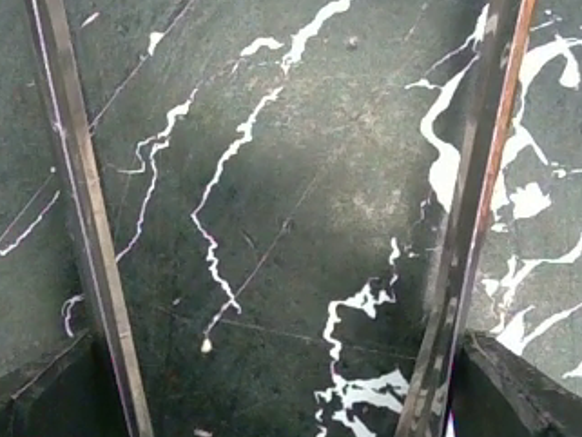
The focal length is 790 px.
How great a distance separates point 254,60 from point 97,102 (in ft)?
0.101

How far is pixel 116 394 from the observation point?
0.151 m

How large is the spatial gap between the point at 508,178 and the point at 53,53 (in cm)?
9.1

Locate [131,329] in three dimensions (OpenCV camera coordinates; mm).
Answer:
(-31, 22, 153)

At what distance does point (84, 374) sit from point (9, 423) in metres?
0.031

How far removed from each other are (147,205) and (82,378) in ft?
0.122

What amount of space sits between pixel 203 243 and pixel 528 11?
0.078 meters

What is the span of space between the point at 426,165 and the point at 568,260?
0.035m

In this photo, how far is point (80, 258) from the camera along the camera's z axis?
0.152 metres

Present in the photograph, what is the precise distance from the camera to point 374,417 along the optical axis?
0.156 meters

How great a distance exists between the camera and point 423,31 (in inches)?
6.03

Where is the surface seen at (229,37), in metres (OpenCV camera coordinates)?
(-0.012, -0.034, 0.152)

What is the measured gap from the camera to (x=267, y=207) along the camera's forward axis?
0.153 metres

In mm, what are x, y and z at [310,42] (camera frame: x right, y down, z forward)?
(4, -34, 152)

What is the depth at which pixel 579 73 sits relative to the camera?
0.155 metres

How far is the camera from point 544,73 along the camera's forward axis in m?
0.154

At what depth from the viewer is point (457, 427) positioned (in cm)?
13.7

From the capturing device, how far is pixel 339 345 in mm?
155
